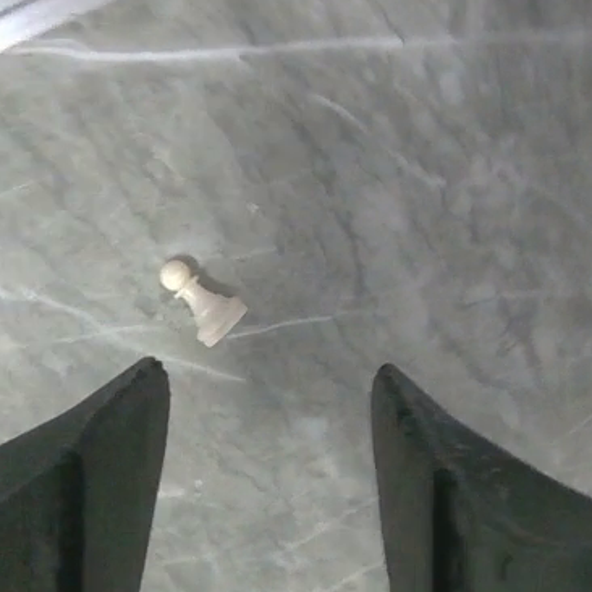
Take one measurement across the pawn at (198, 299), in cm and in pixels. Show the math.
Real span ≈ 2.5 cm
Endpoints: (164, 265), (229, 329)
Apparent span = sqrt((229 - 164)^2 + (329 - 265)^2) = 91 px
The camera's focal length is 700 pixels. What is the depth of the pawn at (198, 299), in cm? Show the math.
Distance = focal length * real span / apparent span = 700 * 2.5 / 91 = 19.2 cm
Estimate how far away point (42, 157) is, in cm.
17.9
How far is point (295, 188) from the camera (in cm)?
19.3
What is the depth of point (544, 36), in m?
0.193
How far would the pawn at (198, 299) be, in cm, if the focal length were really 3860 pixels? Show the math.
Distance = focal length * real span / apparent span = 3860 * 2.5 / 91 = 106.0 cm
